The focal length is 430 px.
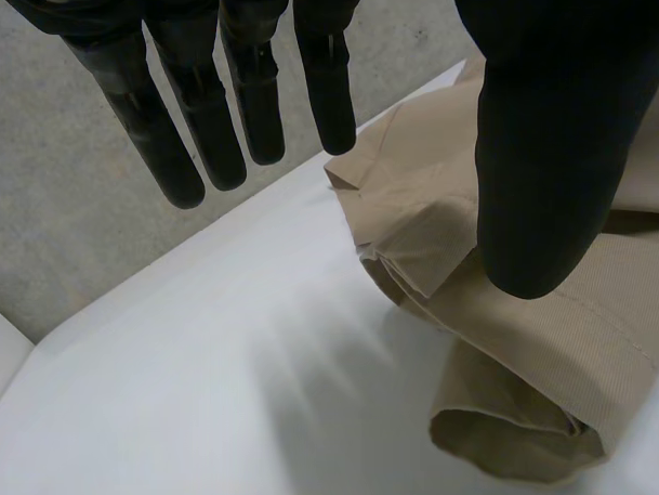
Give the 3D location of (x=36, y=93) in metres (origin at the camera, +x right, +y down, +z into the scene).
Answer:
(-0.393, -0.206, 0.561)

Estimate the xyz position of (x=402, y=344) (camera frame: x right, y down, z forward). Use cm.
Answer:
(3.7, 5.0, 21.6)

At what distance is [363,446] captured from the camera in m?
0.18

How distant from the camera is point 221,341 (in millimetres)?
318

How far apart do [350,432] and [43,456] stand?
27.4 cm

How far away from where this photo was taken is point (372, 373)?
209mm

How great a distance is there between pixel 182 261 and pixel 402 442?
0.46 meters

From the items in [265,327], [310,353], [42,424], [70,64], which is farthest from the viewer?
[70,64]

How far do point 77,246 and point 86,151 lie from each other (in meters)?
0.14

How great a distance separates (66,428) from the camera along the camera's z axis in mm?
338

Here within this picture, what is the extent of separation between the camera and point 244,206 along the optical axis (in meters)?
0.66

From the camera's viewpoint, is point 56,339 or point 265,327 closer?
point 265,327

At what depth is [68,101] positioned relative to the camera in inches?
22.61

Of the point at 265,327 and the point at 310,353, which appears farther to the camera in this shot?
the point at 265,327

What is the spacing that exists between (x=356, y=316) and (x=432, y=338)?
56mm

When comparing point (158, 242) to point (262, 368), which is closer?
point (262, 368)

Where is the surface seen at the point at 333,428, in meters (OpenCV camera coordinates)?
(0.002, 0.083, 0.194)

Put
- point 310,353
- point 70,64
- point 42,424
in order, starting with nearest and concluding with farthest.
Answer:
1. point 310,353
2. point 42,424
3. point 70,64

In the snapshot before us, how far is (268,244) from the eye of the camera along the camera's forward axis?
0.45m

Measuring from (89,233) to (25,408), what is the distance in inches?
11.04

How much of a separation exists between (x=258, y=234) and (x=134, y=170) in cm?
26.1

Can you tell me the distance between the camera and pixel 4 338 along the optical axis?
57.3cm

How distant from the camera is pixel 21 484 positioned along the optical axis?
0.30 metres
